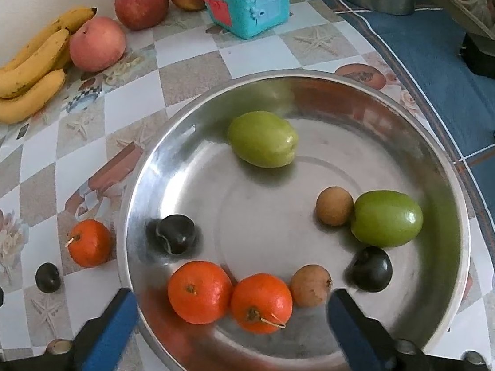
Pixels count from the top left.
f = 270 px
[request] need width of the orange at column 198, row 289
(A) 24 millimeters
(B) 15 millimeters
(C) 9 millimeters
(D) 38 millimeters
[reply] D
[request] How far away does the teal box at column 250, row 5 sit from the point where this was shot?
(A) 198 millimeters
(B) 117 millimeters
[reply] A
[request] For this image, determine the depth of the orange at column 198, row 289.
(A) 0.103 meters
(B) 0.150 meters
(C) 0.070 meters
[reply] B
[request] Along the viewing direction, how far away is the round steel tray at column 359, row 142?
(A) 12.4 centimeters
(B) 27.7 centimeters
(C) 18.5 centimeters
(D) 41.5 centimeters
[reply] C
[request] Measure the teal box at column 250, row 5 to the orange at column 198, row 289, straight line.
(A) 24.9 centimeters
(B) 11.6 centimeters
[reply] A
